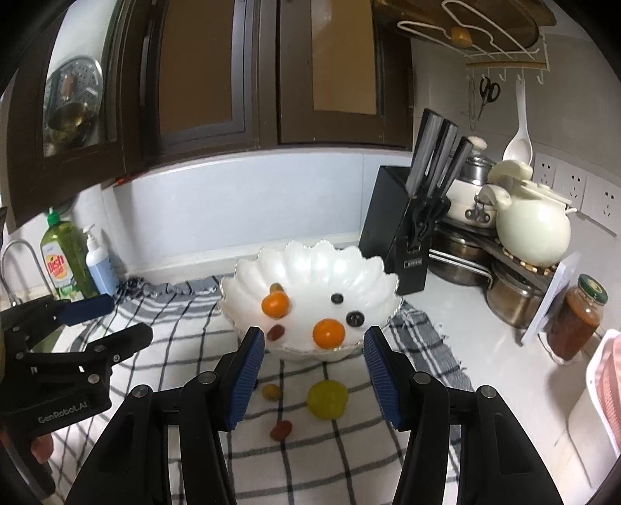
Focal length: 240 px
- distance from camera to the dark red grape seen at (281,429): 21.8cm
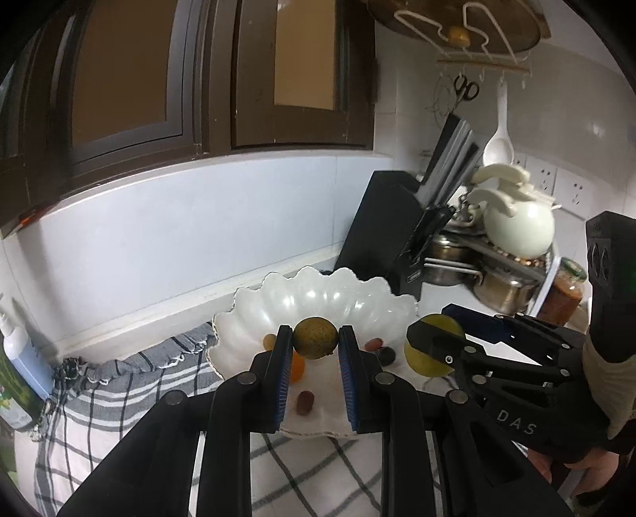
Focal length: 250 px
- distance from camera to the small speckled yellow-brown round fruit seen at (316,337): 11.4cm
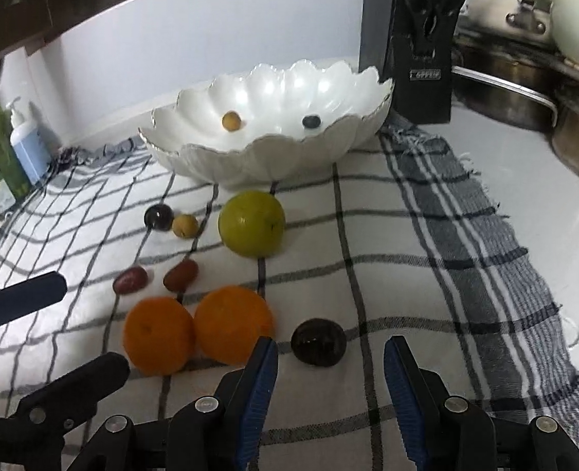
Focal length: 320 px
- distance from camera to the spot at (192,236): 26.1cm
